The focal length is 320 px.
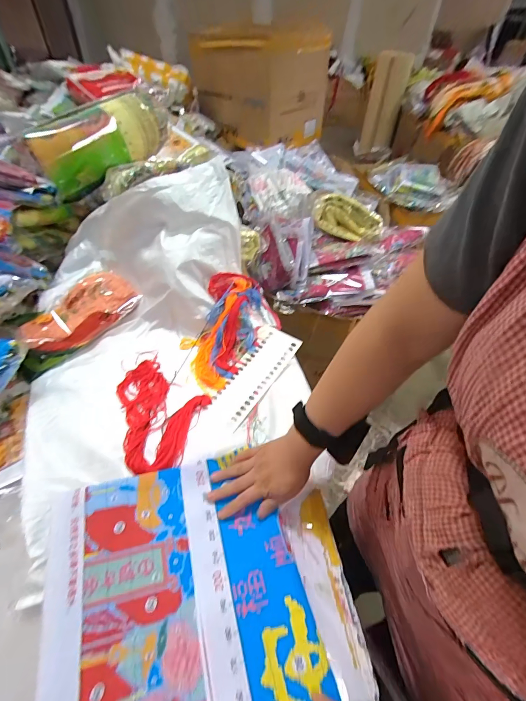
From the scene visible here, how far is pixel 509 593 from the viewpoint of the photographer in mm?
227

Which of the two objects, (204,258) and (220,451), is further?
(204,258)

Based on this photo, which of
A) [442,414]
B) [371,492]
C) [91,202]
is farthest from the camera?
[91,202]

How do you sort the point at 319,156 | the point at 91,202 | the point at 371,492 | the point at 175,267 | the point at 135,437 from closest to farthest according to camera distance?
the point at 371,492
the point at 135,437
the point at 175,267
the point at 91,202
the point at 319,156

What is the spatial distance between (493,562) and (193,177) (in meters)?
0.735

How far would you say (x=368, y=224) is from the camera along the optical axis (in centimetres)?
124.4

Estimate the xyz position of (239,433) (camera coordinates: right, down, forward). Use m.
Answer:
(-0.042, 0.147, 0.569)

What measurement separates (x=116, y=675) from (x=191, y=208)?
2.389ft

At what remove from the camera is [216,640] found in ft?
1.221

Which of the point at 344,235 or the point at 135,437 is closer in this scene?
the point at 135,437

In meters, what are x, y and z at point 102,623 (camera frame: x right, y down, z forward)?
(-0.194, 0.328, 0.375)

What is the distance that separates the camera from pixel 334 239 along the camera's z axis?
4.103 ft

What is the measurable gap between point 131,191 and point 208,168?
167 millimetres

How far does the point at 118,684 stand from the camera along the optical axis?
34.4 centimetres

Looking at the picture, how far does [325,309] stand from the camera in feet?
3.708

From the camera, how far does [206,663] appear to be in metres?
0.360

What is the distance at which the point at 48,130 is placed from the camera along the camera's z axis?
63.4 cm

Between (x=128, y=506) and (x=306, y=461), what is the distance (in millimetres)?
267

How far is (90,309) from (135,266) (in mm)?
136

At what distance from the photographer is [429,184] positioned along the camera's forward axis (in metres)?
1.730

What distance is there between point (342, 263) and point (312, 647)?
1.033m

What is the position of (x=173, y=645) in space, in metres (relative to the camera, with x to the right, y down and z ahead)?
(-0.106, 0.349, 0.371)

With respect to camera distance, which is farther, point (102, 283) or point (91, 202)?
point (91, 202)
